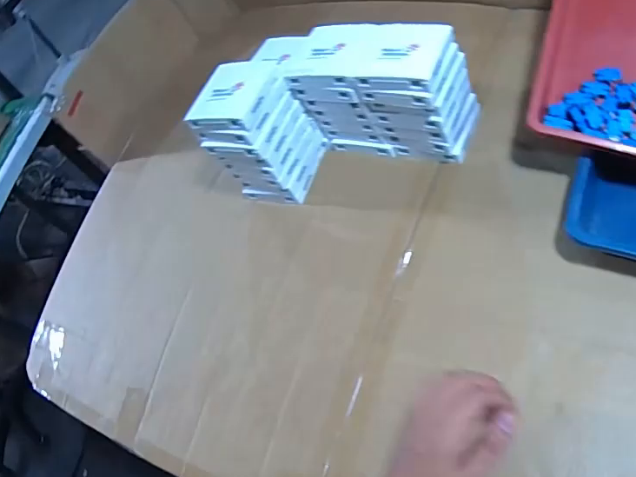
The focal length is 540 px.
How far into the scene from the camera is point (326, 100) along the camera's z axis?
615 mm

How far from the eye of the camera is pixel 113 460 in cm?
153.7

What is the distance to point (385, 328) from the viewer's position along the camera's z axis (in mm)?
561

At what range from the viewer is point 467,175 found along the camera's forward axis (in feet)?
1.989

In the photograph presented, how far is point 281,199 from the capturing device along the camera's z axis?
68.8 centimetres

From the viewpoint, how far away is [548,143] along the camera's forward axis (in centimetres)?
59.4

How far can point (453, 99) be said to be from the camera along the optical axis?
572 millimetres

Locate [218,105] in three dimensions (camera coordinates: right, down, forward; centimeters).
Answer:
(-11.6, -14.6, 57.7)

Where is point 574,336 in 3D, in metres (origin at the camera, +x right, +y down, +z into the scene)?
(0.249, 0.093, 0.473)

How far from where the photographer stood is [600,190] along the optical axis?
0.517 metres

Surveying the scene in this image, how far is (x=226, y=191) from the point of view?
2.446 feet
